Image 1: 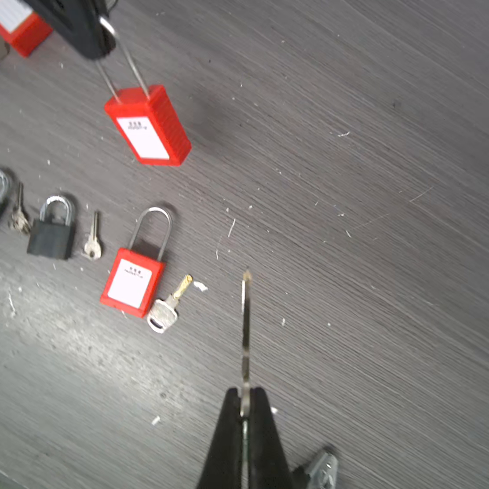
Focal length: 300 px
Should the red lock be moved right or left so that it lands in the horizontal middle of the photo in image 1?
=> right
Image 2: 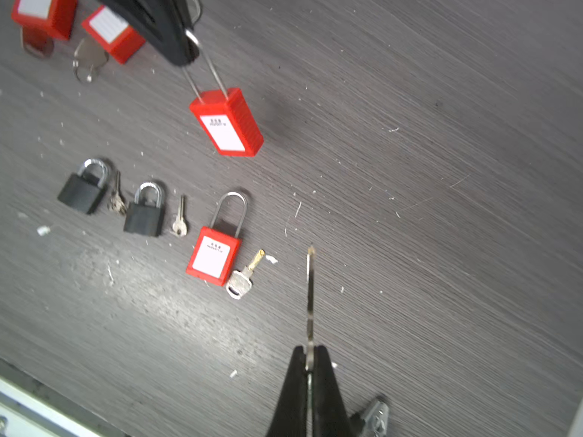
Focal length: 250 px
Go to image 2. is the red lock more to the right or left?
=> left
